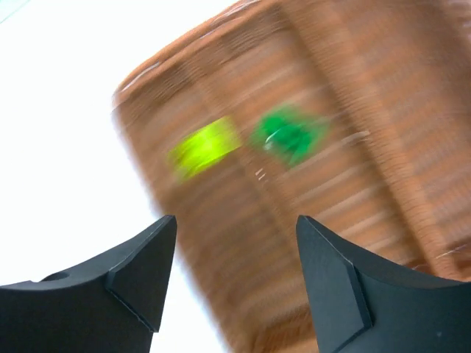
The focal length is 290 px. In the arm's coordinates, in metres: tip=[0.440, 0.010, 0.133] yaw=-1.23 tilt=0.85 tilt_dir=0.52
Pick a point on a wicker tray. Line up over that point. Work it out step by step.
Wicker tray: at (381, 66)
Going straight down, the gripper lands at: (265, 198)
Gap right in the picture ~ 0.107 m
Gap up in the picture ~ 0.122 m
Picture right, in the arm's axes = (cos(yaw), sin(yaw)) = (cos(-1.23), sin(-1.23)) = (0.334, -0.942)
Picture up, in the arm's axes = (-sin(yaw), cos(yaw)) = (0.942, 0.334)
Move = gap right * picture right + gap up * picture up = 0.107 * (0.334, -0.942) + 0.122 * (0.942, 0.334) = (0.151, -0.060) m
Target = tip + move = (0.440, 0.010) + (0.151, -0.060) = (0.591, -0.050) m
Distance to move = sqrt(0.151**2 + (-0.060)**2) = 0.162 m
Lined up before moving (within 0.02 m)? 0.162 >= 0.02, so no
